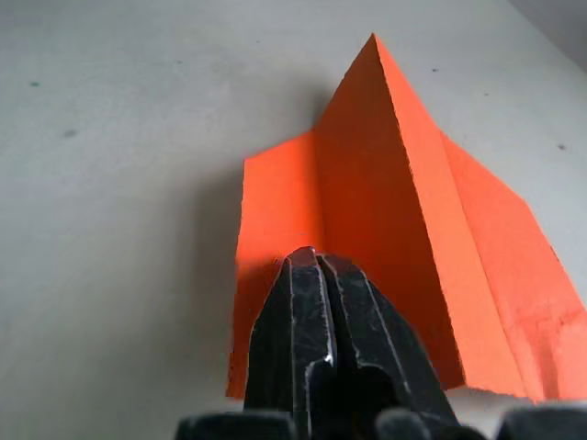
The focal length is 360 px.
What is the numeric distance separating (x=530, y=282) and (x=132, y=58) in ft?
0.657

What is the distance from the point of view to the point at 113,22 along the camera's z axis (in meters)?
0.190

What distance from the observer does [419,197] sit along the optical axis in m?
0.101

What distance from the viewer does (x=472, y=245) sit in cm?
12.0

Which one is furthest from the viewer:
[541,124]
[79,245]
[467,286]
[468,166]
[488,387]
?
[541,124]

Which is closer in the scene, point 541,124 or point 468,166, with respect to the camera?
point 468,166

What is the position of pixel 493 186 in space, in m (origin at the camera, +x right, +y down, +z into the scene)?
(0.084, -0.014, 0.150)

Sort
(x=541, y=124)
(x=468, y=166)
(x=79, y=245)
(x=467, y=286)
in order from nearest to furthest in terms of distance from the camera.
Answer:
(x=467, y=286) → (x=79, y=245) → (x=468, y=166) → (x=541, y=124)

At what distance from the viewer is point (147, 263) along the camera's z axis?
121 millimetres

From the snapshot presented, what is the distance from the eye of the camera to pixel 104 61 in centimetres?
17.3

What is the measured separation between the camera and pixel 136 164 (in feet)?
0.466

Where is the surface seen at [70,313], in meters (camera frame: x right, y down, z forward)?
(-0.068, 0.029, 0.109)

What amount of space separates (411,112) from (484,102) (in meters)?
0.094

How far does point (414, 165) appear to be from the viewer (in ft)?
0.359

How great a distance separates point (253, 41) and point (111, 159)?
0.351 feet

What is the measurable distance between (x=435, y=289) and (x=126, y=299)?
0.092 meters

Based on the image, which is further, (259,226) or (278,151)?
(278,151)

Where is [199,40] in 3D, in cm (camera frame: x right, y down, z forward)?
(-5.1, -9.7, 19.2)

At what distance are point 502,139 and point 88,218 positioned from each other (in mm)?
194

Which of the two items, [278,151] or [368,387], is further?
[278,151]

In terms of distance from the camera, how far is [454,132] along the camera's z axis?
181 millimetres

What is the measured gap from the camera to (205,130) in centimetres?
15.7

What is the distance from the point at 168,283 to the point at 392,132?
8.8 cm
